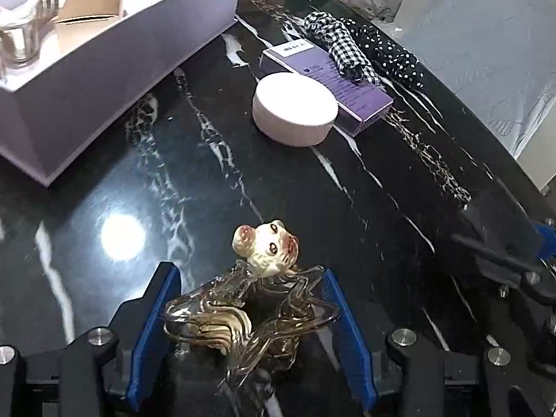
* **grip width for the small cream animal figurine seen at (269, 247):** 1.6 cm.
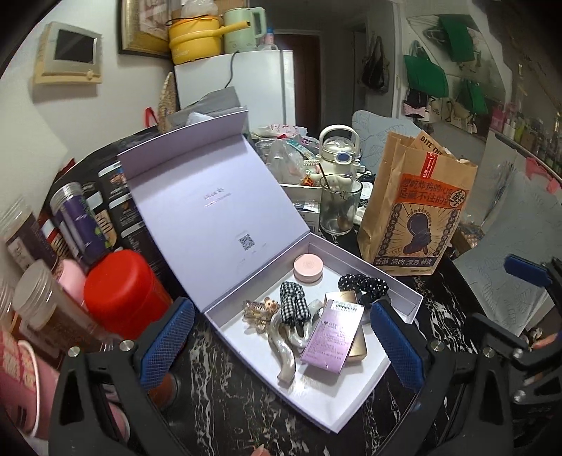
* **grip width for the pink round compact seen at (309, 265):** 4.9 cm.
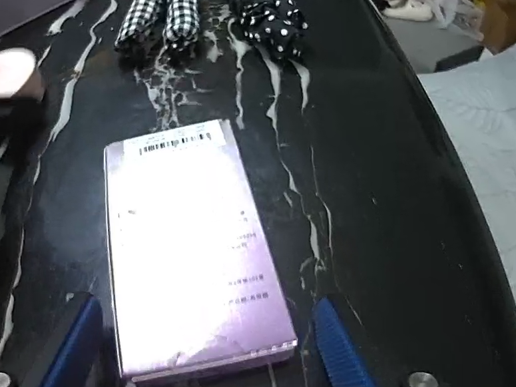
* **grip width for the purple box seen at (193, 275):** 4.8 cm.
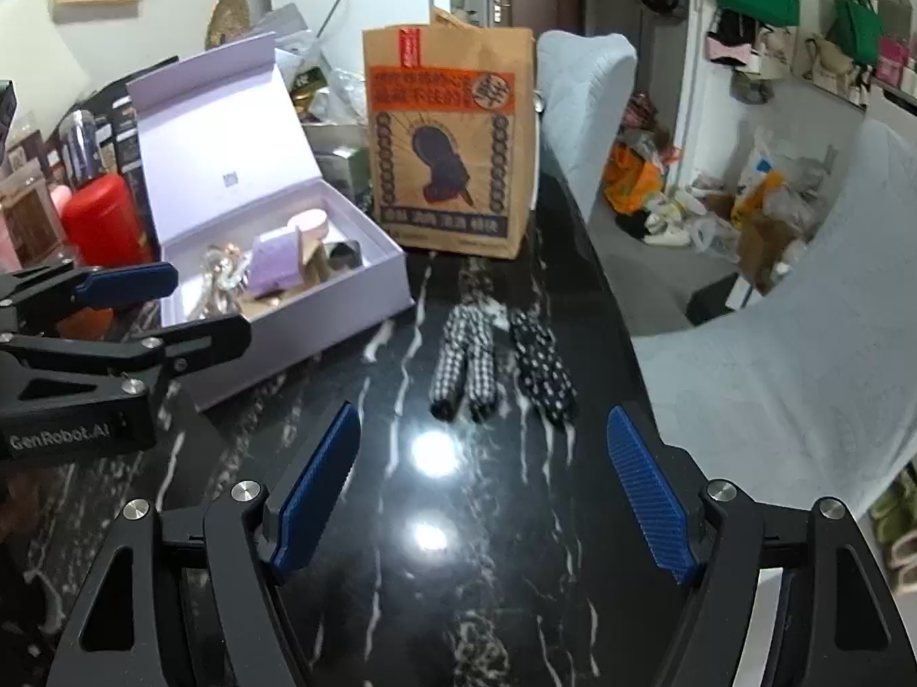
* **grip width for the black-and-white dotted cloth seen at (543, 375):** 3.2 cm.
